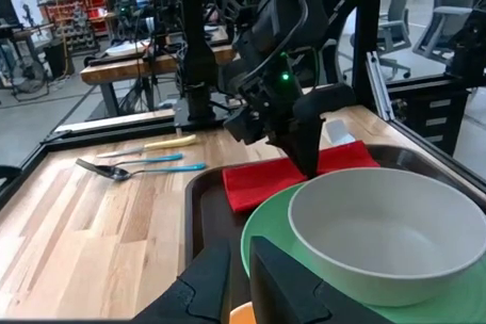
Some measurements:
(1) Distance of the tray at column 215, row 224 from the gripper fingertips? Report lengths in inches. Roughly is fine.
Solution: 15 inches
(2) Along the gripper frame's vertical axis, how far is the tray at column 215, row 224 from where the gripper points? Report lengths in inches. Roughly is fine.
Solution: 6 inches down
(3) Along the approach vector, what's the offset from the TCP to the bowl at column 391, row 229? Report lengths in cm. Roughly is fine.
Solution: 26 centimeters
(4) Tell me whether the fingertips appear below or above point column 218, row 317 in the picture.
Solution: Above
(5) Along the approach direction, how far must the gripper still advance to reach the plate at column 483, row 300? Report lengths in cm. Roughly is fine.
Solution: 15 centimeters
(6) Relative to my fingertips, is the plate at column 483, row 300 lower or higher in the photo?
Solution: Lower
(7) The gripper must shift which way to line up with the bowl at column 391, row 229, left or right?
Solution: Right
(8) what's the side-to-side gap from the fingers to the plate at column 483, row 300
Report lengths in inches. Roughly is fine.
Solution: 9 inches to the right
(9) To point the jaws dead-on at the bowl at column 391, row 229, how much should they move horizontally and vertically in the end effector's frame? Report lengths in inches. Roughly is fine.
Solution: 8 inches to the right and 5 inches down
